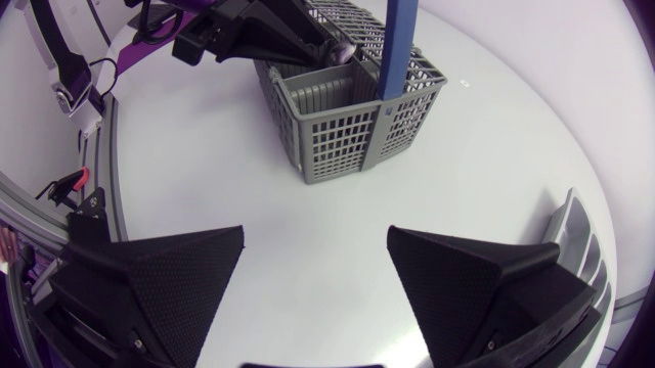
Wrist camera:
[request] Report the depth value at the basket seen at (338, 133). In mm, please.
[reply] 195 mm
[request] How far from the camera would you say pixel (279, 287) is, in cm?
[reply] 21.1 cm
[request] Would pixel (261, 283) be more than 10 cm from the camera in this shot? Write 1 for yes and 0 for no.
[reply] 1
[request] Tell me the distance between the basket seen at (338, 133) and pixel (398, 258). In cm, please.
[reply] 12.6 cm
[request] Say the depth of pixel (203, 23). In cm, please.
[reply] 12.4 cm
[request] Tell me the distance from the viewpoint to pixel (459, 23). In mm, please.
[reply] 492 mm
